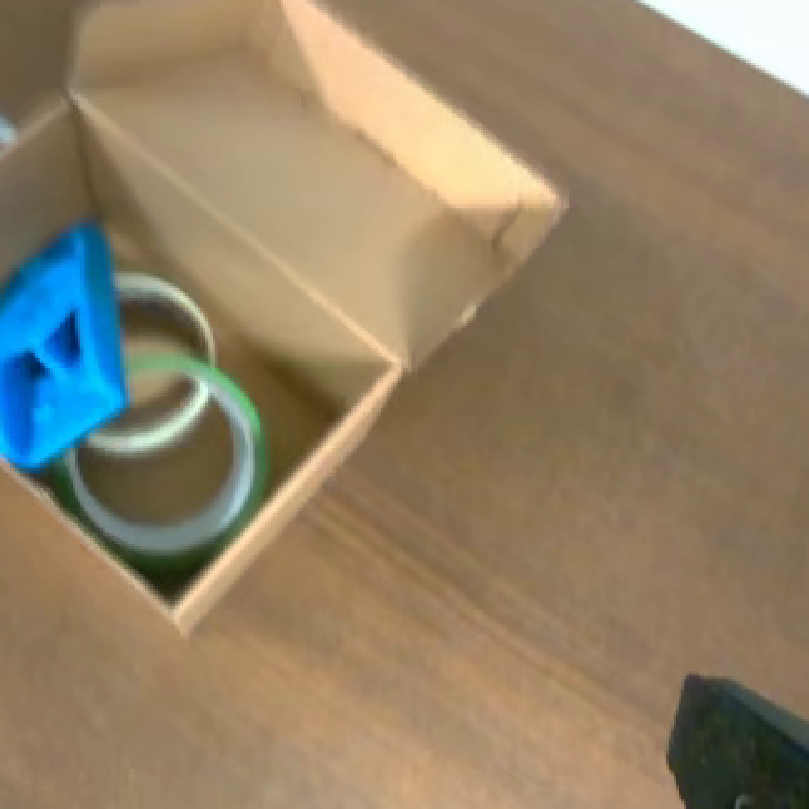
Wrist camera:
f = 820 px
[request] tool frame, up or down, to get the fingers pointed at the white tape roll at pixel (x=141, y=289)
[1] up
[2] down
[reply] 2
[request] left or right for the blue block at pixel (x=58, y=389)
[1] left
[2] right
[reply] 1
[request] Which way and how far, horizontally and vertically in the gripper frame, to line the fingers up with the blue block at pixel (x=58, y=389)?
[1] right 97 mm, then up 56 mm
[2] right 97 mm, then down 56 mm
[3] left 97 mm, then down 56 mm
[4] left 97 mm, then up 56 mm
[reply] 3
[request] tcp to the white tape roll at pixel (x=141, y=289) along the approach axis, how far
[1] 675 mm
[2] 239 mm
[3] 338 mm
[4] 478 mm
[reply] 3
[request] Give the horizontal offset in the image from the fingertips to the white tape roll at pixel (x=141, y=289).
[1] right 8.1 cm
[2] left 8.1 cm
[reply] 2
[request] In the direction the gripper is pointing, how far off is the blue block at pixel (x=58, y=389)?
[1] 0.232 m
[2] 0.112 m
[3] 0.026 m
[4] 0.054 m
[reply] 1
